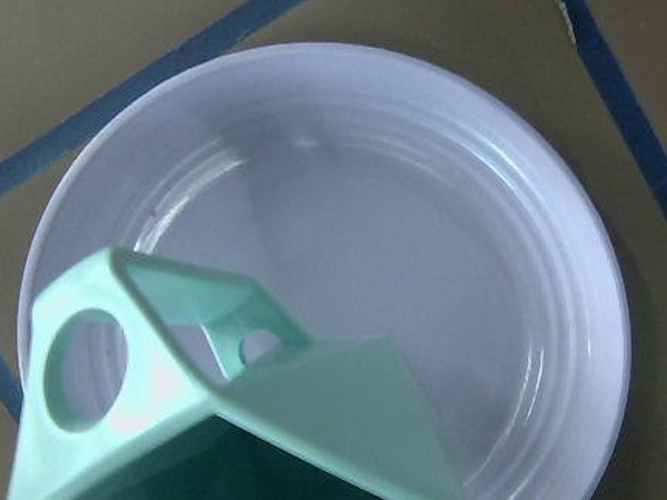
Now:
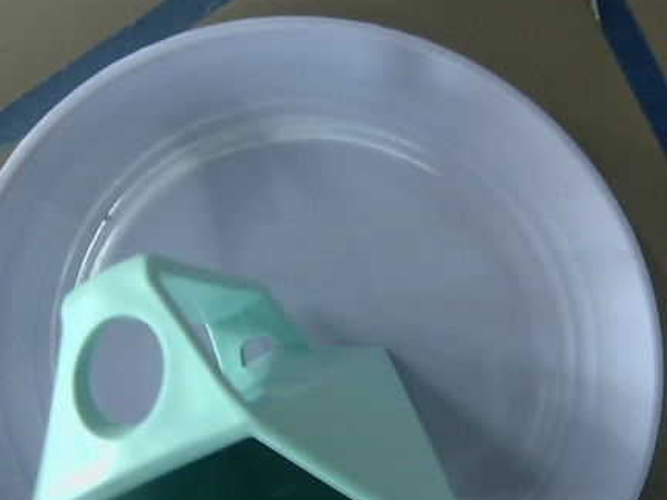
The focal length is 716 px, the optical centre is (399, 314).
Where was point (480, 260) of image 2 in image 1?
[474, 250]
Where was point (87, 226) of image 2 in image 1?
[136, 220]
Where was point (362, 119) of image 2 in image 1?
[371, 129]
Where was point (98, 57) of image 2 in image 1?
[146, 77]
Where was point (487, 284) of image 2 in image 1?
[479, 271]
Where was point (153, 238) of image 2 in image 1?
[190, 233]
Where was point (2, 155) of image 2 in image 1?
[63, 160]
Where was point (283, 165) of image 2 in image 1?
[303, 169]
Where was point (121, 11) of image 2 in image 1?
[166, 38]
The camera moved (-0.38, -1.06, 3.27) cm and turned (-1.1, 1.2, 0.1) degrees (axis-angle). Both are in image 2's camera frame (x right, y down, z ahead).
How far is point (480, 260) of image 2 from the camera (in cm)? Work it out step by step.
Match in image 1: (474, 250)
Lens distortion: small
Corrected for the turn = (474, 250) rotated by (1.1, -1.2, -0.1) degrees = (459, 236)
Disparity in y = 236 - 260 = -24 px
Pixels from centre = 236 - 314 = -78 px
Depth = (focal length * move down - pixels from centre * move ahead) / disparity = (716 * (-1.06) - (-78) * 3.27) / (-24) = (-758.96 - (-255.06)) / (-24) = -503.9 / (-24) = 21.0 cm
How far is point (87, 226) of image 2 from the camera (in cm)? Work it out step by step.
Match in image 1: (136, 220)
Lens distortion: small
Corrected for the turn = (136, 220) rotated by (1.1, -1.2, -0.1) degrees = (118, 206)
Disparity in x = 118 - 87 = 31 px
Pixels from centre = 118 - 399 = -281 px
Depth = (focal length * move right - pixels from centre * move ahead) / disparity = (716 * (-0.38) - (-281) * 3.27) / 31 = (-272.08 - (-918.87)) / 31 = 646.79 / 31 = 20.9 cm
